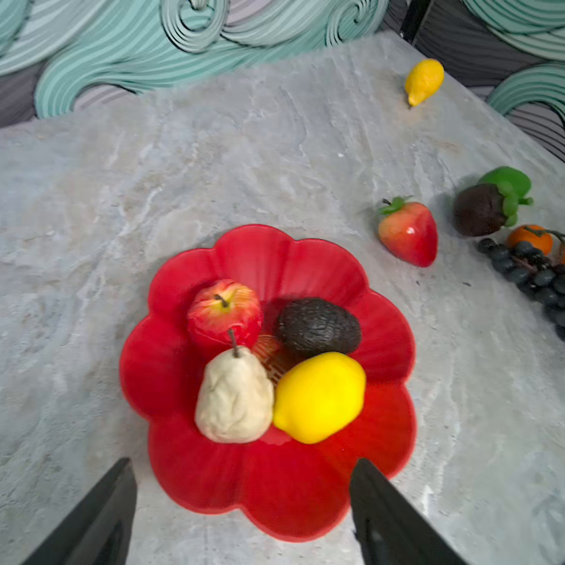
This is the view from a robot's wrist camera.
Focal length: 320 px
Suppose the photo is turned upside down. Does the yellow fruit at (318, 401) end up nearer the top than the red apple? yes
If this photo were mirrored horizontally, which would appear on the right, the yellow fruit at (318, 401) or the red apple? the red apple
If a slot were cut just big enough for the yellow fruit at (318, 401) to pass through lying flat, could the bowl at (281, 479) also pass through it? no
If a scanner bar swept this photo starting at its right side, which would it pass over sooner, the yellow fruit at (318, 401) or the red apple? the yellow fruit
